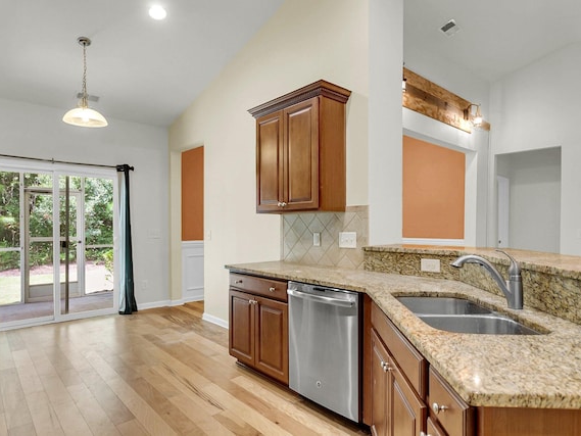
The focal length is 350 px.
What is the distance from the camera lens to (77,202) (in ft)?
15.9

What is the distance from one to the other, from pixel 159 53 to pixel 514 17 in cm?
402

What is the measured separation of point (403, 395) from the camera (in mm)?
1448

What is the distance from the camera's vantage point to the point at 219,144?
4.58 m

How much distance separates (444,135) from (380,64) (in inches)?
82.1

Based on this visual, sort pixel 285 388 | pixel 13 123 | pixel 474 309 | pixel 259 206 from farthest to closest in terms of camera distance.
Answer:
pixel 13 123, pixel 259 206, pixel 285 388, pixel 474 309

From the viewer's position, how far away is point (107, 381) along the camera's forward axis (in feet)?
9.47

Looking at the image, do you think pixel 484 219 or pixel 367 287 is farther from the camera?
pixel 484 219

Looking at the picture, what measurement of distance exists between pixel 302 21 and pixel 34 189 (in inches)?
155

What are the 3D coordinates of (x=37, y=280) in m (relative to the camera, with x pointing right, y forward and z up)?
(-3.32, 4.55, -0.82)

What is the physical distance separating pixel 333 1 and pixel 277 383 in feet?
10.9

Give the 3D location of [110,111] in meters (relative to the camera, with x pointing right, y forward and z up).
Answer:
(-2.55, 4.93, 1.50)

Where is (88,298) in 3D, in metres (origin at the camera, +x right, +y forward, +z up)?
(-2.90, 4.99, -1.16)

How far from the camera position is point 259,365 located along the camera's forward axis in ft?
9.44

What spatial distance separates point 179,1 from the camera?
3377mm

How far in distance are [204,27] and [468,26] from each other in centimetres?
297

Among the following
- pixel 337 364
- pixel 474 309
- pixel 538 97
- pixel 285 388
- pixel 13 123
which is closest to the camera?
pixel 474 309

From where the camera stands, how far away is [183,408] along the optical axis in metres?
2.47

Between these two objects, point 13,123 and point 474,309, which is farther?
point 13,123

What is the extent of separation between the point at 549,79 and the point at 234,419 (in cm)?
589

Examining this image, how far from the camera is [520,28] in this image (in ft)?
13.8

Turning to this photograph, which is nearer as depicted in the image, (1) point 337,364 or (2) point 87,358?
(1) point 337,364

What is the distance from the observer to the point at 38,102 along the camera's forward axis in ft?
14.5
